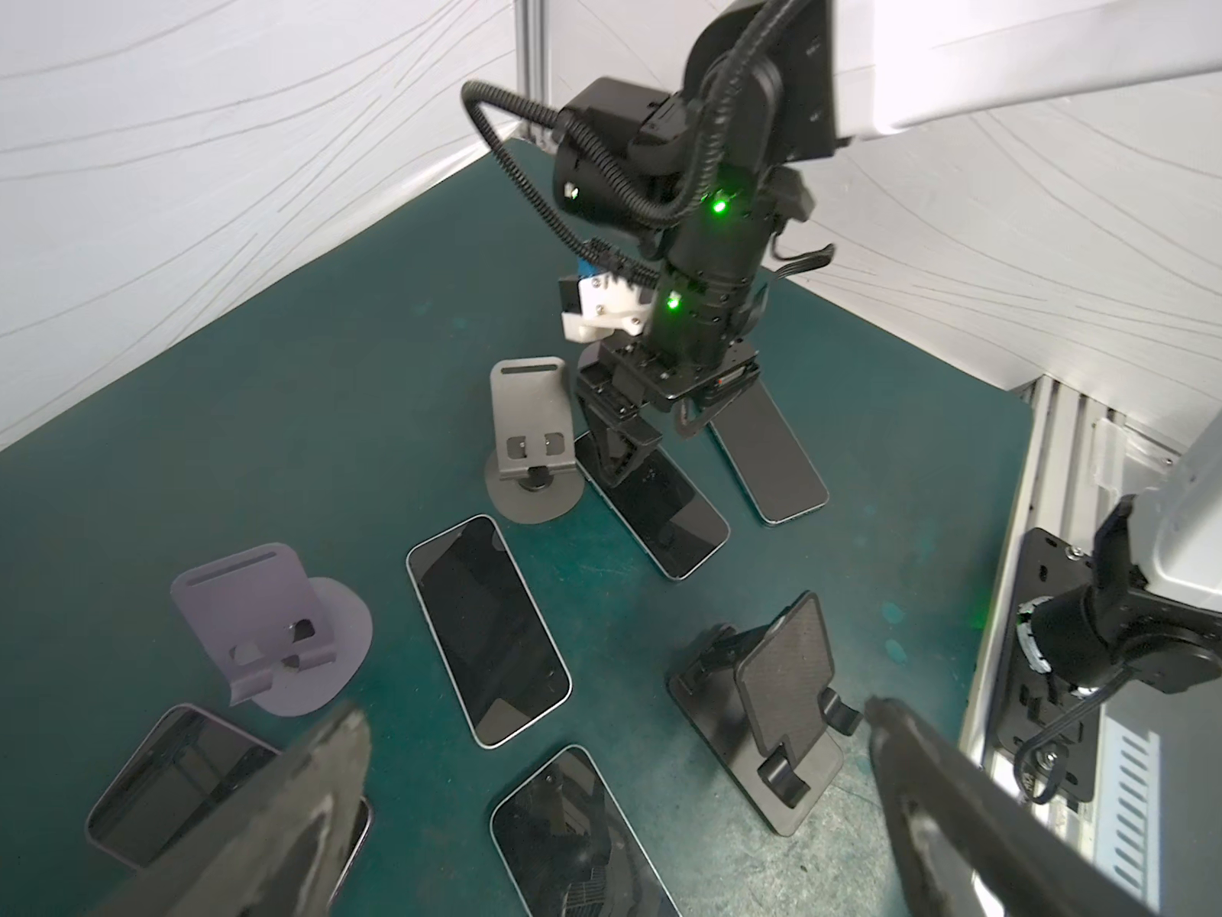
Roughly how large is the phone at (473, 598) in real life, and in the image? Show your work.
Physical span: about 15.0 cm
Edges: (443, 531), (530, 724)
Span in pixels = sqrt((530 - 443)^2 + (724 - 531)^2) = 212 px
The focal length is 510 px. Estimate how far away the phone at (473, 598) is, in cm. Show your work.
Distance from the camera = focal length * physical span / span in pixels = 510 * 15.0 / 212 = 36.1 cm
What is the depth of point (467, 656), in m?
0.366
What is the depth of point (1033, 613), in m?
0.409
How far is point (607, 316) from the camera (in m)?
0.368
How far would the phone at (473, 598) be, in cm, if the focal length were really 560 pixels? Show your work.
Distance from the camera = focal length * physical span / span in pixels = 560 * 15.0 / 212 = 39.6 cm
